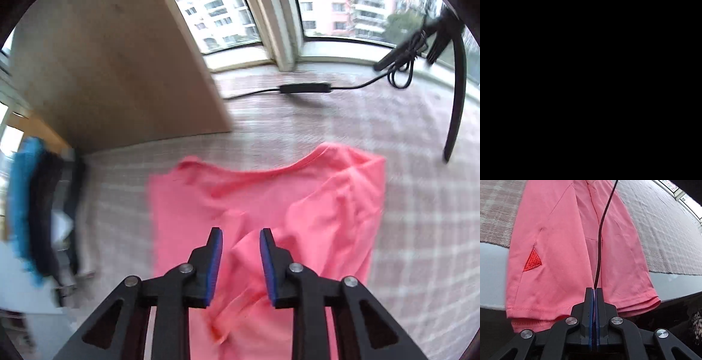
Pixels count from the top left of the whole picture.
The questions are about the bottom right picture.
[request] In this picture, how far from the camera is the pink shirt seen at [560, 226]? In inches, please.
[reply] Estimated at 8.2 inches.
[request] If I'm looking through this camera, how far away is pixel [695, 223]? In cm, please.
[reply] Around 104.1 centimeters.
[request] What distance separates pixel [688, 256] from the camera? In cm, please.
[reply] Roughly 49.3 centimeters from the viewpoint.
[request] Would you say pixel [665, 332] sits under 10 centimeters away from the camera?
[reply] Yes.
